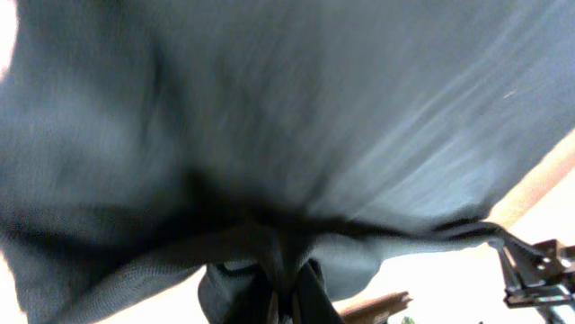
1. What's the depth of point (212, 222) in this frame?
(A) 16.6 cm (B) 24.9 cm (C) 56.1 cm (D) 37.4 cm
A
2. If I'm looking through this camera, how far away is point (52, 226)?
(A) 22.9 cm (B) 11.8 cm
B
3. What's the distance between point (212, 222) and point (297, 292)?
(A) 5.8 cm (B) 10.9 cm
B
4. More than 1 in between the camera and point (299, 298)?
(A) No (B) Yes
B
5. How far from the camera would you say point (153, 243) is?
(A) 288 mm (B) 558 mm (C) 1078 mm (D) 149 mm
D
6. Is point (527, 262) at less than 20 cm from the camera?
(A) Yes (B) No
B
